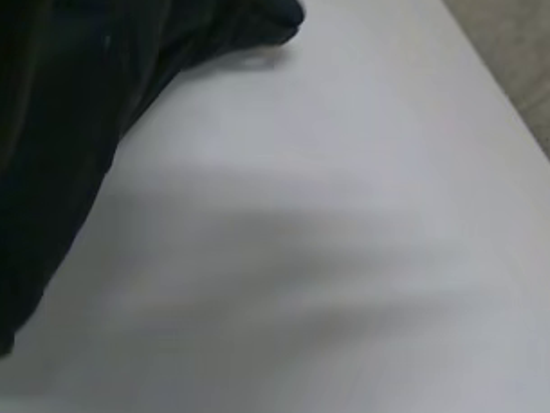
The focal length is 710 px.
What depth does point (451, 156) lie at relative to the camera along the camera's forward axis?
460 millimetres

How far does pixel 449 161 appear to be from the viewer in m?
0.455

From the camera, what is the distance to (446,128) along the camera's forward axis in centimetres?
47.1

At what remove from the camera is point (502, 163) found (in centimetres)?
49.4

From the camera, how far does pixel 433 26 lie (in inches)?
22.32

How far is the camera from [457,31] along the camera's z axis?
1.992ft

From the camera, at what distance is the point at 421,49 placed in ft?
1.704

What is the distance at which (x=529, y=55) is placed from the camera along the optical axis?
581 mm

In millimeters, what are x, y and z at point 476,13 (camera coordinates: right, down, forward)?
(183, -175, 618)

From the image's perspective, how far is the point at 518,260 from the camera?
44.3cm
